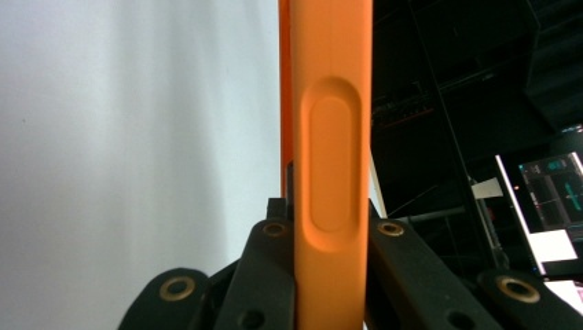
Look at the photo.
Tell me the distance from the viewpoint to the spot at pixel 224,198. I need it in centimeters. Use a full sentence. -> The spot at pixel 224,198 sits 19.5 cm from the camera.
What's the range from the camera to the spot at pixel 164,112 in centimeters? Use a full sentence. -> The scene depth at the spot at pixel 164,112 is 17.6 cm.
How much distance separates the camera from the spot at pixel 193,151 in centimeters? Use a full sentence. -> The distance from the camera to the spot at pixel 193,151 is 18.5 cm.
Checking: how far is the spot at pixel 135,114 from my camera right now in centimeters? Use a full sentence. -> The estimated depth of the spot at pixel 135,114 from the camera is 16.0 cm.
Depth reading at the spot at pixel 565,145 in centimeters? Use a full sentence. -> The scene depth at the spot at pixel 565,145 is 131.7 cm.
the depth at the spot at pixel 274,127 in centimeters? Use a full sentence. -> Along the camera's viewing axis, the spot at pixel 274,127 is 27.1 cm out.
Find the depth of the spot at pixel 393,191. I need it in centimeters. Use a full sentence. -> In camera coordinates, the spot at pixel 393,191 has a depth of 185.6 cm.
